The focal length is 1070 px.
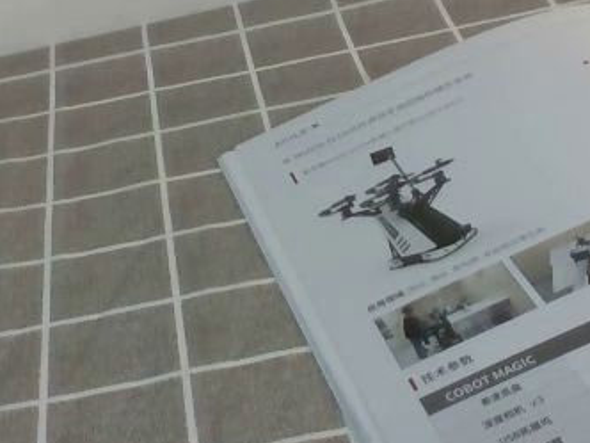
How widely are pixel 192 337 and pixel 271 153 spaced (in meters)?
0.110

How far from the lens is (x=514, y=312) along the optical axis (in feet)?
1.144

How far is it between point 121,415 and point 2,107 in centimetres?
23.1

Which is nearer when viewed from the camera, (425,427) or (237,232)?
(425,427)

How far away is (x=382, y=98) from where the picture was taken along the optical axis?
1.536 ft

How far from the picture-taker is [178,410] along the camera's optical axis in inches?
13.63

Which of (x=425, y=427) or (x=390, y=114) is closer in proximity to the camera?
(x=425, y=427)

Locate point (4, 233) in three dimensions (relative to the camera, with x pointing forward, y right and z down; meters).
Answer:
(0.440, -0.120, 0.005)

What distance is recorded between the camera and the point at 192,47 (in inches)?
21.55

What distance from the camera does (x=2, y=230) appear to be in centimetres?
44.3

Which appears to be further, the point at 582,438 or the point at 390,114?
the point at 390,114

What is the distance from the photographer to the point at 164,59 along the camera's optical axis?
541 millimetres

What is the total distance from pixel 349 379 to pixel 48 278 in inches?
5.35

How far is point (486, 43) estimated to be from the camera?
0.480 m

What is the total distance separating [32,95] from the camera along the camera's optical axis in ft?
1.742

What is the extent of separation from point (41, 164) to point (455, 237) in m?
0.198

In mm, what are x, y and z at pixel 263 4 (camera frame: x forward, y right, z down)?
(574, -17, -113)

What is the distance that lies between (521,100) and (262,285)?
13.5cm

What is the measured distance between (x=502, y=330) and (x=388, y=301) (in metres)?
0.041

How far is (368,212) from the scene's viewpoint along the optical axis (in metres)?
0.408

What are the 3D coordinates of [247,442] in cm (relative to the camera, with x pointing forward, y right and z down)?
(33.1, -1.5, 6.9)
